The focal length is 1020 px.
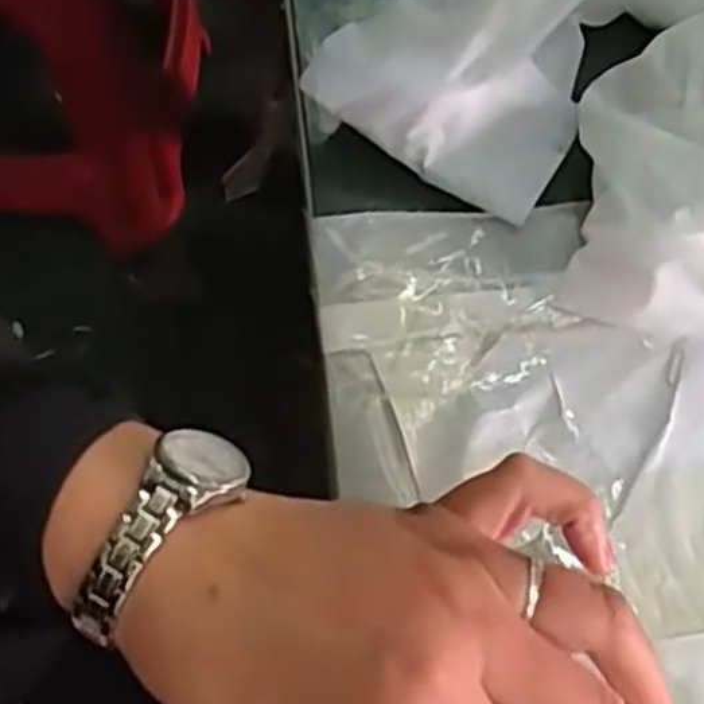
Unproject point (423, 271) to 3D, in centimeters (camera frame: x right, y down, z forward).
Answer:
(2.8, -3.1, 39.5)

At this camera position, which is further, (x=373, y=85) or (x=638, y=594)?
(x=373, y=85)

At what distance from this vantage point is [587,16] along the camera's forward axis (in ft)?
1.434

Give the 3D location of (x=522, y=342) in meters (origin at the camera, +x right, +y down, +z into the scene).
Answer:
(0.064, -0.004, 0.382)

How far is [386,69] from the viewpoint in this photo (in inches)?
15.13

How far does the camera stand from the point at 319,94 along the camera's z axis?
0.397 metres

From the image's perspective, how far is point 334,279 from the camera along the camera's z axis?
0.392m

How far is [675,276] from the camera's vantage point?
0.372 metres

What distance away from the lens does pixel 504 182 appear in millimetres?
403

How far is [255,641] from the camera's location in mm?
263

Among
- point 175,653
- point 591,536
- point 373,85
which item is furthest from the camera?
point 373,85

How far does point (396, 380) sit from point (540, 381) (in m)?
0.053

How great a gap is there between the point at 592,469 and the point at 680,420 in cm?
3.8

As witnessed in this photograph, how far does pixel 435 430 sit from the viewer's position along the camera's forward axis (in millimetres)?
368

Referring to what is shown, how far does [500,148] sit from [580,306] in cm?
7.1

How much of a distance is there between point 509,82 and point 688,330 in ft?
0.385

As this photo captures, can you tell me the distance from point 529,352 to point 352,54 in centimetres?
13.4

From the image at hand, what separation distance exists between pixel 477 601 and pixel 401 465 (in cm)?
9.6

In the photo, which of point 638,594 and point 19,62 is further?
point 19,62

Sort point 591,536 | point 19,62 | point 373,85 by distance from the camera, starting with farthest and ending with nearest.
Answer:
point 19,62 > point 373,85 > point 591,536

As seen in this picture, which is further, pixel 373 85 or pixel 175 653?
pixel 373 85

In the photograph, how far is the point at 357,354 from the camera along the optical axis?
37.8 cm

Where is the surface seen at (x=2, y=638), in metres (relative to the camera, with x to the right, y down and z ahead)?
(-0.110, 0.089, 0.327)
